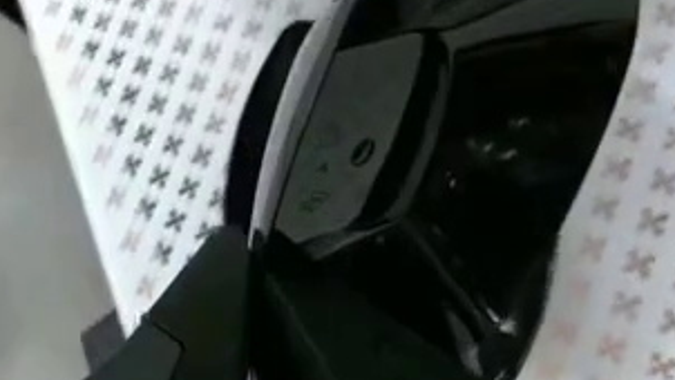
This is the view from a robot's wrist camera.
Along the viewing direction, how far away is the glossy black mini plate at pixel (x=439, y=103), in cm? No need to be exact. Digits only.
12
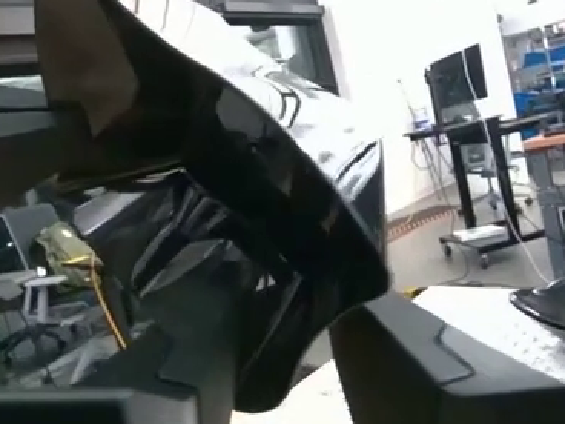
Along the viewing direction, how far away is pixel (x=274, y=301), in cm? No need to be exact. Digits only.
10
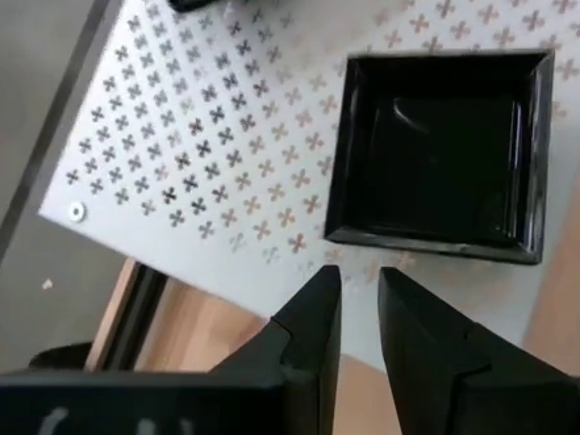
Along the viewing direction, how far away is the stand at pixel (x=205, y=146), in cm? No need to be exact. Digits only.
19
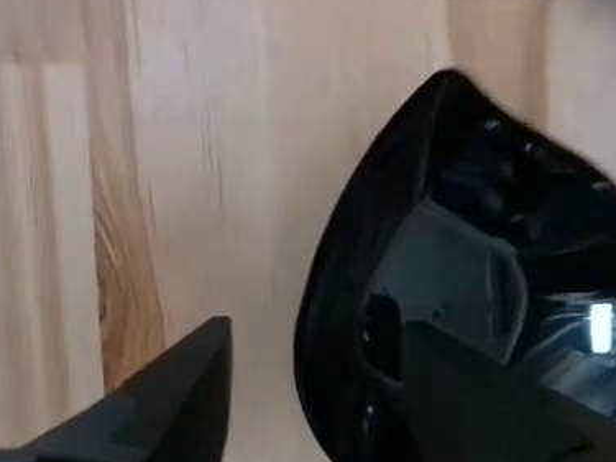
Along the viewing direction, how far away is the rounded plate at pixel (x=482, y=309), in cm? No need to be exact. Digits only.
13
